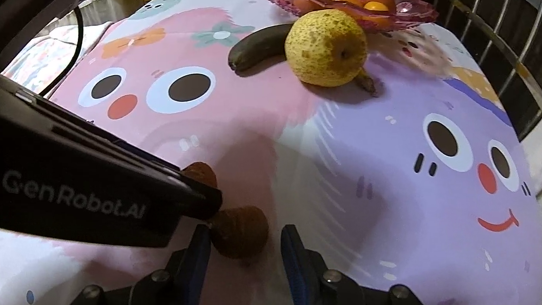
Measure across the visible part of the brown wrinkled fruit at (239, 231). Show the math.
Real span ~ 2.6 cm
Opposite edges: (236, 208), (244, 258)
Apparent span = sqrt((244 - 236)**2 + (258 - 208)**2) = 51 px
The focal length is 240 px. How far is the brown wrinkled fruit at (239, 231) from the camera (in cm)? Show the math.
Depth = focal length * real span / apparent span = 240 * 2.6 / 51 = 12.2 cm
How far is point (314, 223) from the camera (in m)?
0.137
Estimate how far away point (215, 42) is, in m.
0.249
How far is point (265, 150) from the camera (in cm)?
16.6
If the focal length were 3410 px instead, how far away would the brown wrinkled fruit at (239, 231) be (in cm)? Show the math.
Depth = focal length * real span / apparent span = 3410 * 2.6 / 51 = 173.8 cm
